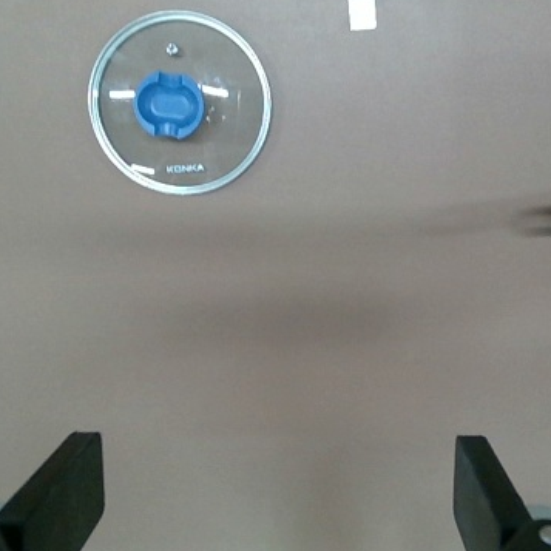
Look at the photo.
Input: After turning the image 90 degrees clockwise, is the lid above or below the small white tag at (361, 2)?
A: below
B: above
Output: B
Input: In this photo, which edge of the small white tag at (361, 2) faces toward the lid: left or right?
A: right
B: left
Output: B
